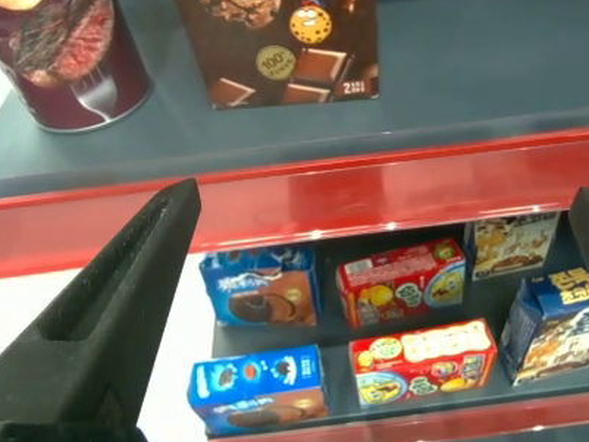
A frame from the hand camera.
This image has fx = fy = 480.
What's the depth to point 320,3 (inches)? 8.3 inches.
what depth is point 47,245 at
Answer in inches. Point 47,245 sits about 9.6 inches away.
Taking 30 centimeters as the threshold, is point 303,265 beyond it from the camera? yes
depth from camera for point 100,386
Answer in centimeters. 8.0 centimeters from the camera.
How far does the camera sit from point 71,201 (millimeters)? Roughly 233 millimeters from the viewpoint.
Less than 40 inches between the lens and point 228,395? yes
